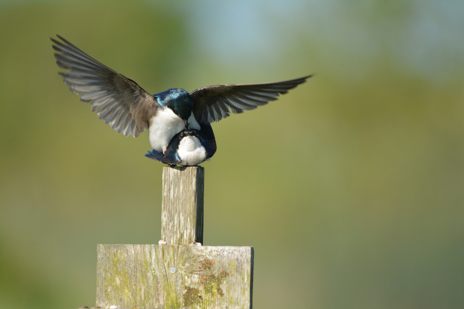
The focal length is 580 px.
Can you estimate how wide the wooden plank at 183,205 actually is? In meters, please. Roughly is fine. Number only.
0.05
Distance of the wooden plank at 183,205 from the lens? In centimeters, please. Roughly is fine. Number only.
68
